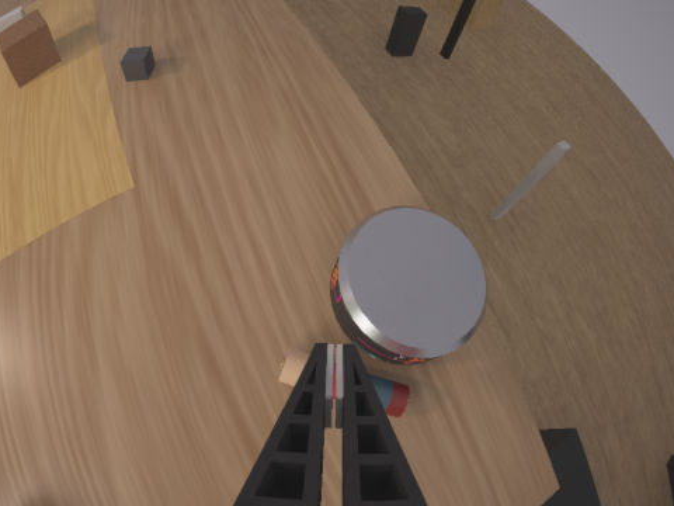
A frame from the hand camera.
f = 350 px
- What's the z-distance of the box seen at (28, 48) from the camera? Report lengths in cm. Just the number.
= 20.6
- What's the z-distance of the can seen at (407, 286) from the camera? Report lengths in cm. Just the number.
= 16.8
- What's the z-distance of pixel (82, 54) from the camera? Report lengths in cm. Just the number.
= 25.7
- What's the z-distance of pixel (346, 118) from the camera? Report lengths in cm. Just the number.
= 25.9
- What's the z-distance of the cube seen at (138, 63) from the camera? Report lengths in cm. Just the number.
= 23.1
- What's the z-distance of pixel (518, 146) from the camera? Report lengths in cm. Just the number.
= 172.1
